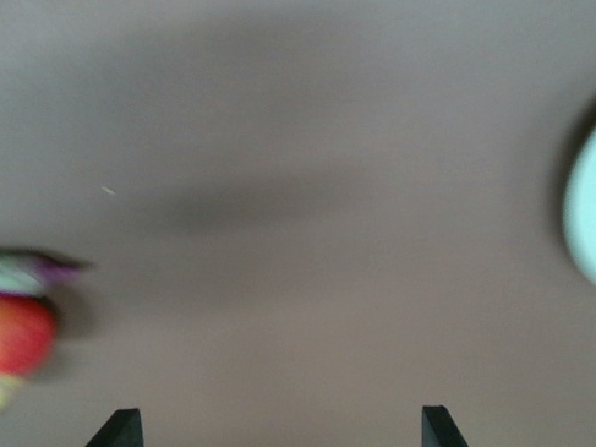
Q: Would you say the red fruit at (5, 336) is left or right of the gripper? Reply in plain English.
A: I'm going with left.
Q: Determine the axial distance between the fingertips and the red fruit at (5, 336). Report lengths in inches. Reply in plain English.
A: 10.2 in forward.
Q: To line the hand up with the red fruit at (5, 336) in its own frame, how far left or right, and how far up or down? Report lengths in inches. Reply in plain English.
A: Move the gripper 10.5 in left and 2.1 in down.
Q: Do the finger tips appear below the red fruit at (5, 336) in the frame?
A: Yes.
